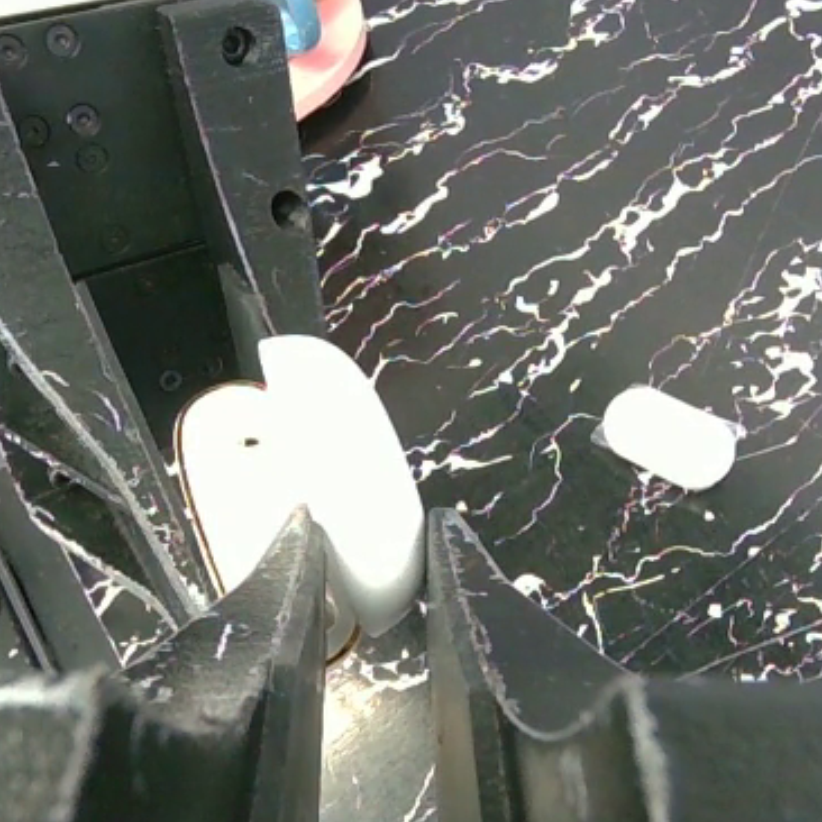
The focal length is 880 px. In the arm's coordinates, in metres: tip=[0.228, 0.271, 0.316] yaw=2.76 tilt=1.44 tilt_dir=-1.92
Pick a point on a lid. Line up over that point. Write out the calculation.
Lid: pixel (376, 501)
Spot straight below the gripper: (530, 796)
Gap right in the image ≈ 0.004 m
Gap up in the image ≈ -0.004 m
Image right, in the arm's axes = (cos(yaw), sin(yaw)) = (cos(2.76), sin(2.76)) = (-0.928, 0.372)
Image up, in the arm's axes = (-sin(yaw), cos(yaw)) = (-0.372, -0.928)
Move = gap right · image right + gap up · image up = 0.004 · (-0.928, 0.372) + (-0.004) · (-0.372, -0.928) = (-0.002, 0.005) m
New position = tip + move = (0.228, 0.271) + (-0.002, 0.005) = (0.226, 0.276) m
Length of the move = √((-0.002)² + 0.005²) = 0.005 m
Already lined up (within 0.02 m)? 0.005 < 0.02, so yes
